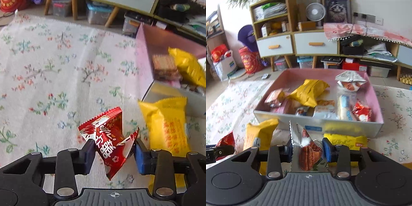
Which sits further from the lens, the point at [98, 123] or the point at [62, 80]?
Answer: Farther: the point at [62, 80]
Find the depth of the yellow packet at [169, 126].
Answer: It's 0.174 meters away.
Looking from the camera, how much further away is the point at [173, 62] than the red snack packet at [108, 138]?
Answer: The gap is 0.099 meters.
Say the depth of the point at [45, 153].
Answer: Its depth is about 0.173 meters.
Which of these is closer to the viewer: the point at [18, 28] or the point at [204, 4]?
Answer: The point at [18, 28].
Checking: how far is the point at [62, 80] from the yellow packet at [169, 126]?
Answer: Roughly 0.164 meters.
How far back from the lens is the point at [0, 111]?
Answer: Looks like 0.191 meters.
